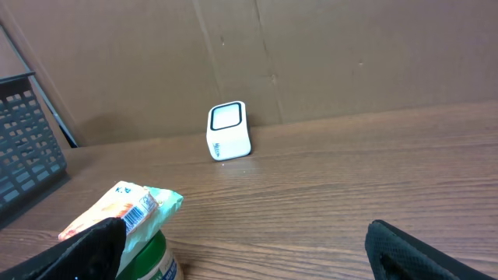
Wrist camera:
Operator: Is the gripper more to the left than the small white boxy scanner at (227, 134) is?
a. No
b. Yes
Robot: a
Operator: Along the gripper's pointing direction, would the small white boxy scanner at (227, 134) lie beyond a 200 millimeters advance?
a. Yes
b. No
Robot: a
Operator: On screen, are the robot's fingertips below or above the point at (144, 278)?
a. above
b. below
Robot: a
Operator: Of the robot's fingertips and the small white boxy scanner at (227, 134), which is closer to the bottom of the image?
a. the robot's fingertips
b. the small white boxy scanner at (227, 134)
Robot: a
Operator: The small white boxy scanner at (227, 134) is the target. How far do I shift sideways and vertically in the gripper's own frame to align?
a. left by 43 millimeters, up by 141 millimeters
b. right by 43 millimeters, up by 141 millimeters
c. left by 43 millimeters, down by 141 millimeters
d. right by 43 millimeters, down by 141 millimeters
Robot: c
